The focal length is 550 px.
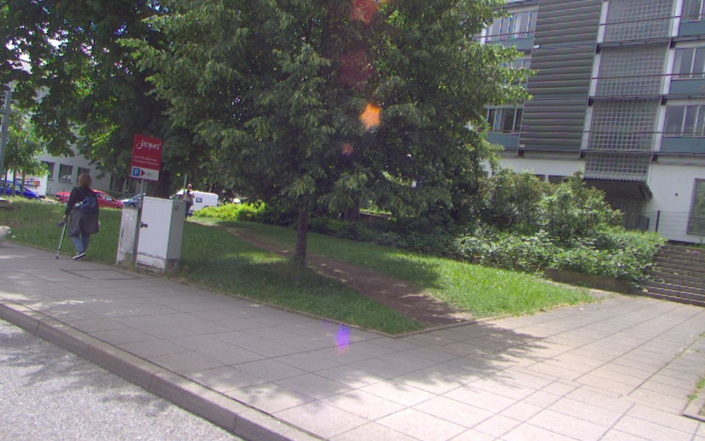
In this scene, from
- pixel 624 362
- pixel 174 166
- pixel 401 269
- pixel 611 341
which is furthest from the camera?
pixel 174 166

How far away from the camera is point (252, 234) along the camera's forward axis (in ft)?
59.1

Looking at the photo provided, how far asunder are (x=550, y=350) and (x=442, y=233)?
1558 centimetres

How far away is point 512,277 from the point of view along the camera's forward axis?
50.0 ft

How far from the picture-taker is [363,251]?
16.3 metres

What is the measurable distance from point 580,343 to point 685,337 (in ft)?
10.2

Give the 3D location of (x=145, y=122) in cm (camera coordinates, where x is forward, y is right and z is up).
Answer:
(1774, -671, 305)

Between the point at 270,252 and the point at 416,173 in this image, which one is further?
the point at 270,252

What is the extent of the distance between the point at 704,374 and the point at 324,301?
505 cm

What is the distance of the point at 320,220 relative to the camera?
24770 mm

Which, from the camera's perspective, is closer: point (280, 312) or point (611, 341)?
point (280, 312)

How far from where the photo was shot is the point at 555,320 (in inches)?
393

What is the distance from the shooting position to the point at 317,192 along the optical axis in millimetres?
8913

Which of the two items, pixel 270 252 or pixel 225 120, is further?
pixel 270 252

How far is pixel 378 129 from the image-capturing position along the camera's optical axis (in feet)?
27.6

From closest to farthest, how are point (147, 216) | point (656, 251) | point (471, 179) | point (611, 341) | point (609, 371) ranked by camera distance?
point (609, 371), point (611, 341), point (147, 216), point (656, 251), point (471, 179)

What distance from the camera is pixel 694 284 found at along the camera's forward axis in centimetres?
1672

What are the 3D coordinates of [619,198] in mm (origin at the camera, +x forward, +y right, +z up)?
(32006, 15251, 1194)

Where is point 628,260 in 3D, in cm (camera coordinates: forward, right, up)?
(1674, 825, -118)

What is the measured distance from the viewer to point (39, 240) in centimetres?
1221

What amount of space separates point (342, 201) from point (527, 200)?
1761 cm

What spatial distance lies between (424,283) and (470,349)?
5079mm

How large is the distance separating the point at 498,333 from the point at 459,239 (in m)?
12.6
